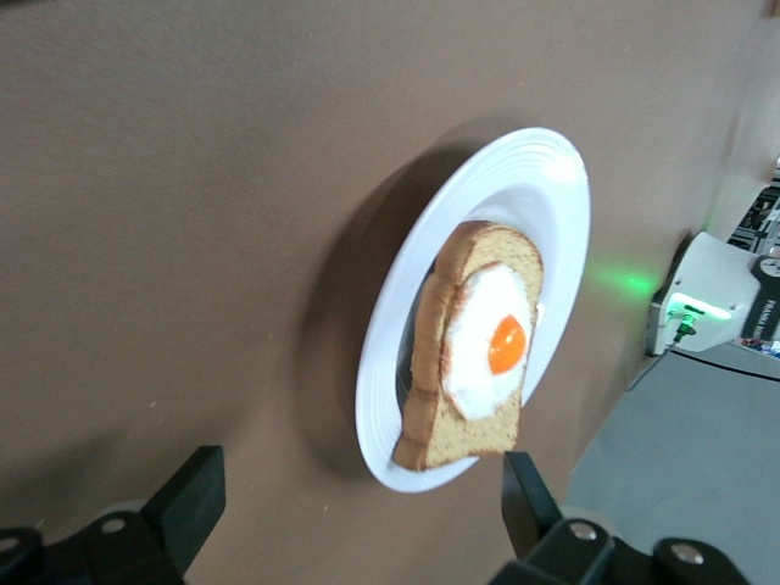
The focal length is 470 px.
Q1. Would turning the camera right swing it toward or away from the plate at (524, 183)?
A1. toward

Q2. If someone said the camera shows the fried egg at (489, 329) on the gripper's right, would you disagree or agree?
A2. agree

